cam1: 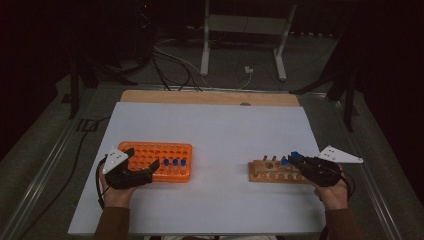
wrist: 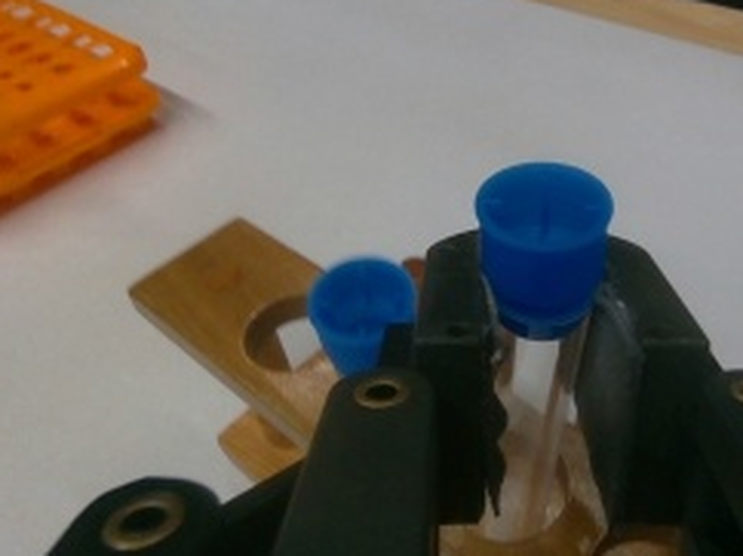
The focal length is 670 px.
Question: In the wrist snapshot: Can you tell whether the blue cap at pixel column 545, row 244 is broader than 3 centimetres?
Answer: no

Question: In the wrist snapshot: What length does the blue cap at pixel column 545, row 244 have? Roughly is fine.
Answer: ~2 centimetres

